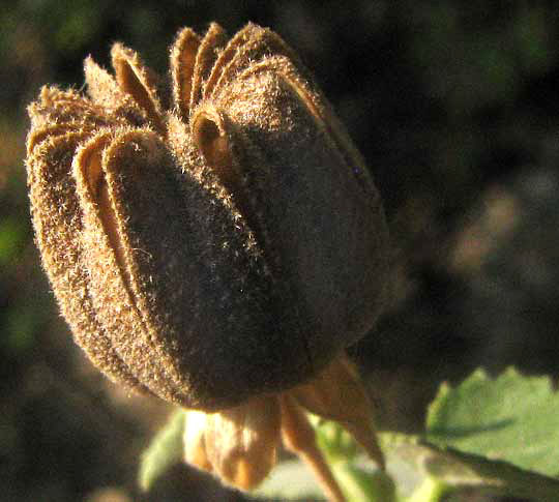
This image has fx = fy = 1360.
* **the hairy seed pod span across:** 1.5 centimetres
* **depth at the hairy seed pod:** 5.3 centimetres
